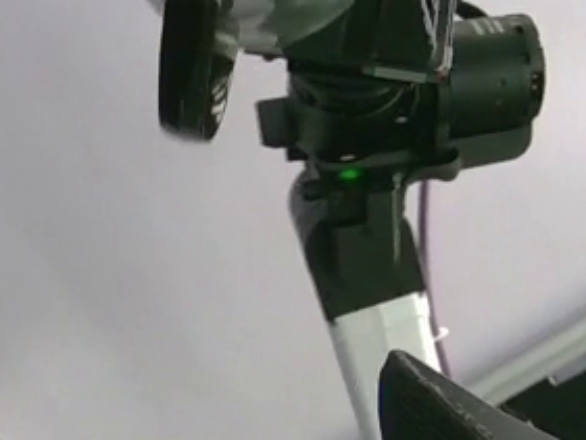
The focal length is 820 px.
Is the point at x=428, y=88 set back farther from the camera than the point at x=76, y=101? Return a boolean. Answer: False
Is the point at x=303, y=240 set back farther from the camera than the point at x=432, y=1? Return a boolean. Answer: True
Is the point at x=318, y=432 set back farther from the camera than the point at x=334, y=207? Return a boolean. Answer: True
